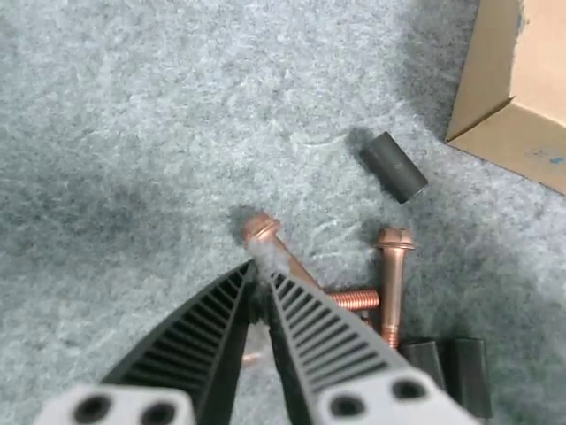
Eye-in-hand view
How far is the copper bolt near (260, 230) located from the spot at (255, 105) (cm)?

6.7

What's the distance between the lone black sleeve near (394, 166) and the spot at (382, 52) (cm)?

7.2

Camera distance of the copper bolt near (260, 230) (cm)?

17.7

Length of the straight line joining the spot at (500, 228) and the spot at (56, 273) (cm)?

21.3

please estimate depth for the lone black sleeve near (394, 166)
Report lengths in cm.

19.2

